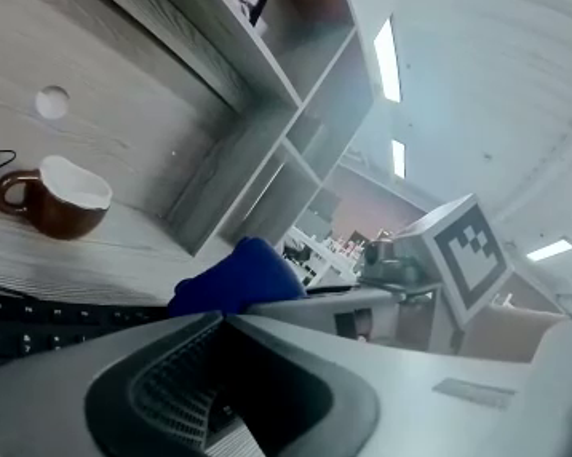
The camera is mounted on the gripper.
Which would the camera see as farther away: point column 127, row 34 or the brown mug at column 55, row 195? That's point column 127, row 34.
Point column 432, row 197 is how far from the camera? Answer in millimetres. 5005 mm.
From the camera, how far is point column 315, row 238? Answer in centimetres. It's 288.3 cm away.
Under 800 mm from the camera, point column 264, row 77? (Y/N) Y
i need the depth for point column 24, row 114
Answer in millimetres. The depth is 179 mm.
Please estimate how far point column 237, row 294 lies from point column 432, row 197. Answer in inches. I'd say 228.7 in.
